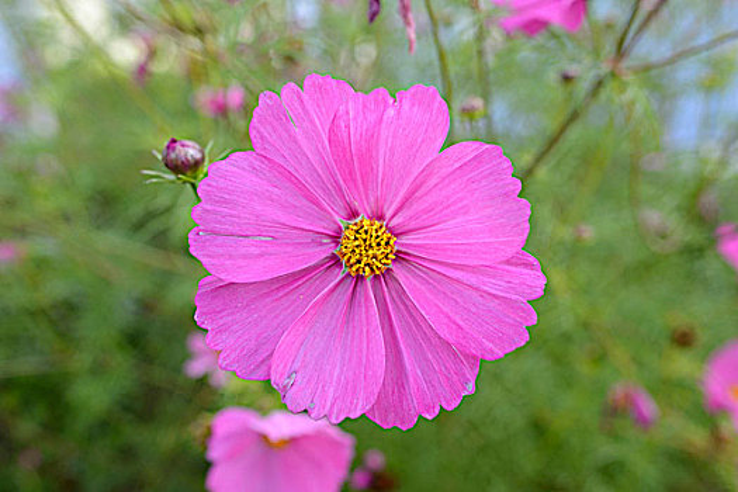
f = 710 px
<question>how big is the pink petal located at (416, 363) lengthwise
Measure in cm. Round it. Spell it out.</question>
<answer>three centimetres</answer>
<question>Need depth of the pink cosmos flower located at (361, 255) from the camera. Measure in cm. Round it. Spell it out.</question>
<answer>sixteen centimetres</answer>
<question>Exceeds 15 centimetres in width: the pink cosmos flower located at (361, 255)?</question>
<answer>no</answer>
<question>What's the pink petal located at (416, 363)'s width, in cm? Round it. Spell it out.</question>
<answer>two centimetres</answer>
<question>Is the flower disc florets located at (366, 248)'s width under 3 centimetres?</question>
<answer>yes</answer>
